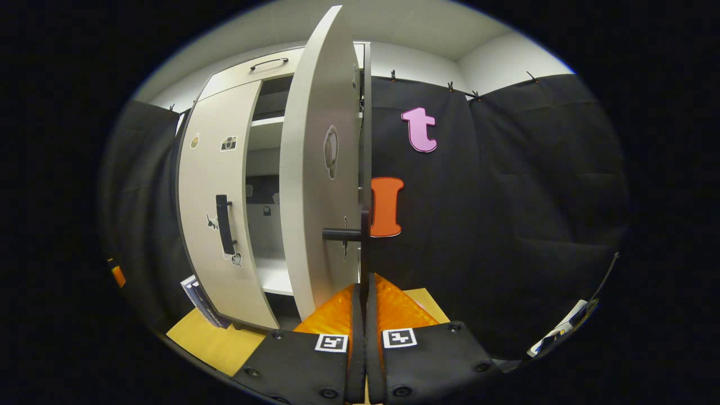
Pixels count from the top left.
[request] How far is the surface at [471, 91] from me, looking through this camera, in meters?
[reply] 0.741 meters
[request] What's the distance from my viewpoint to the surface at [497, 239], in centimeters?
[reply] 67.5 centimeters
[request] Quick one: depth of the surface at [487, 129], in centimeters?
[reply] 69.2 centimeters
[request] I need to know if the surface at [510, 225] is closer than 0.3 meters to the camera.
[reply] no
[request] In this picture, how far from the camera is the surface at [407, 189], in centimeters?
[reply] 77.0 centimeters
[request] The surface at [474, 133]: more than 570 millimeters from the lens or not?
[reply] yes
